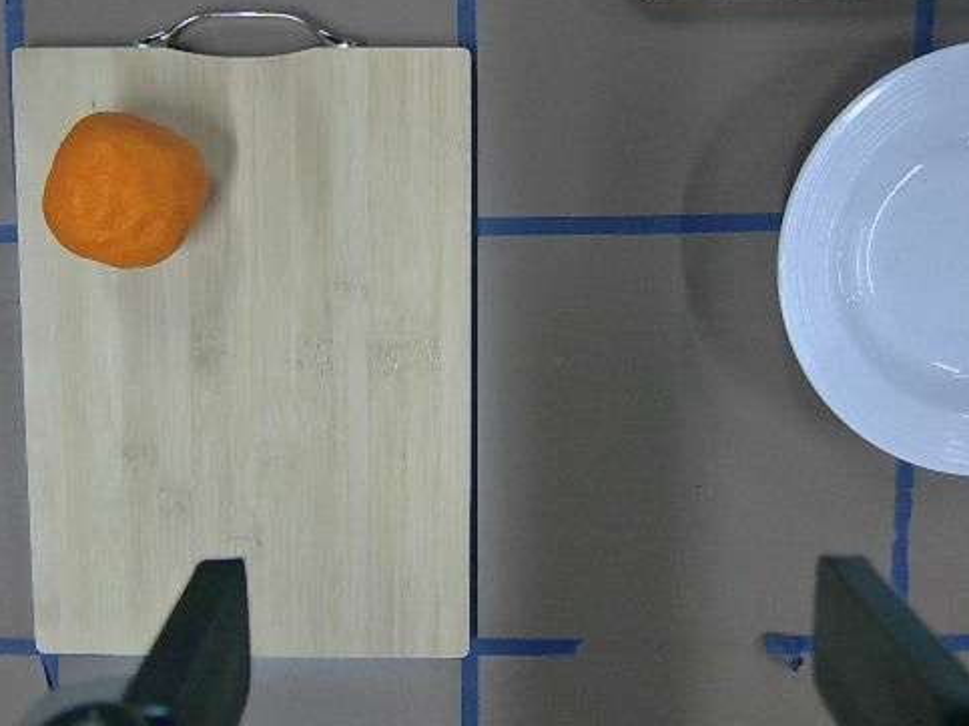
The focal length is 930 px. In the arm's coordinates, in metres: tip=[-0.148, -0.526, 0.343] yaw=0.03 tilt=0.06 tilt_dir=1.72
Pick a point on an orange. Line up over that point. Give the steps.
Orange: pixel (123, 189)
Going straight down, the gripper lands at: (483, 320)
Gap right in the image: about -0.165 m
Gap up in the image: about 0.074 m
Image right, in the arm's axes = (cos(yaw), sin(yaw)) = (cos(0.03), sin(0.03)) = (1.000, 0.030)
Image up, in the arm's axes = (-sin(yaw), cos(yaw)) = (-0.030, 1.000)
Move = gap right * image right + gap up * image up = -0.165 * (1.000, 0.030) + 0.074 * (-0.030, 1.000) = (-0.167, 0.069) m
New position = tip + move = (-0.148, -0.526) + (-0.167, 0.069) = (-0.315, -0.457) m
Length of the move = sqrt((-0.167)^2 + 0.069^2) = 0.181 m
Lined up already (within 0.02 m)? 0.181 >= 0.02, so no
